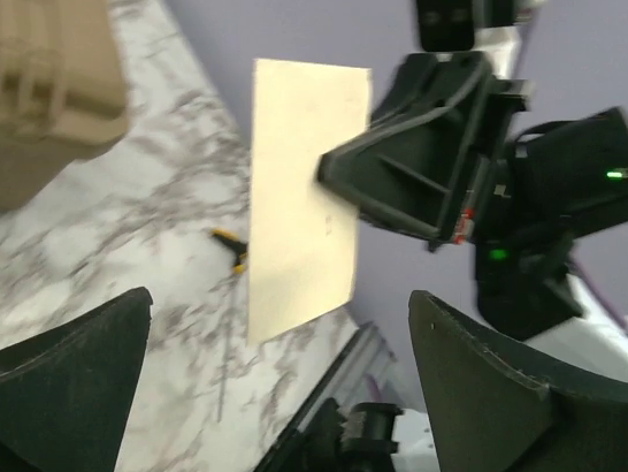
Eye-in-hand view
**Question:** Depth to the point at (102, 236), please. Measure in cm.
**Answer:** 50.8 centimeters.

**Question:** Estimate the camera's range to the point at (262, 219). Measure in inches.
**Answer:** 7.0 inches.

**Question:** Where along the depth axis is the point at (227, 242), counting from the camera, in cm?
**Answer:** 64.5 centimeters.

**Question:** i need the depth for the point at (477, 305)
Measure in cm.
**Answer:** 33.6 centimeters.

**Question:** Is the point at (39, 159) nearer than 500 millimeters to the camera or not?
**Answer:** Yep.

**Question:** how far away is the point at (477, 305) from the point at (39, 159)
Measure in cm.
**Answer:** 36.4 centimeters.

